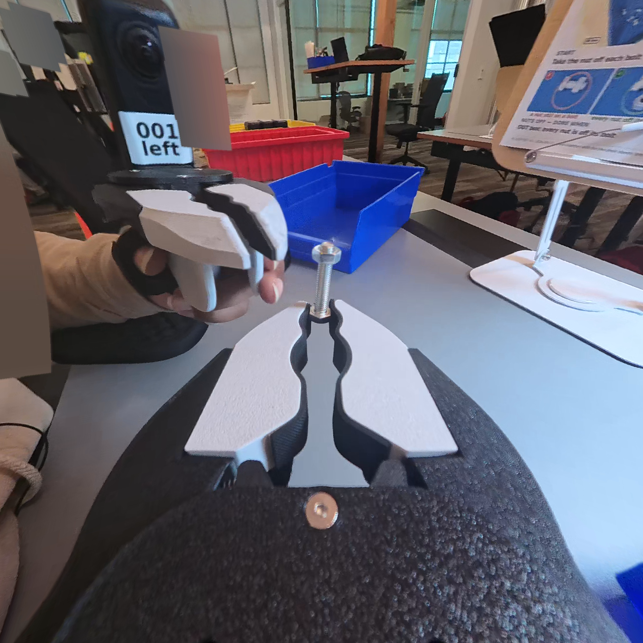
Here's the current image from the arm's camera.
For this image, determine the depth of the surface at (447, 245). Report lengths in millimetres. 500 mm
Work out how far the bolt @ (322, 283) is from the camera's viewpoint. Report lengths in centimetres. 11.2 cm
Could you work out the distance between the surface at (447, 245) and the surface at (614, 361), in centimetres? 29.3 cm
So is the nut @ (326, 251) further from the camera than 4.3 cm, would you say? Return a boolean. True
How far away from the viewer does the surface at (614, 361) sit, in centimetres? 28.2 cm
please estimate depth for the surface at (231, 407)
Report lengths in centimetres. 7.4 cm
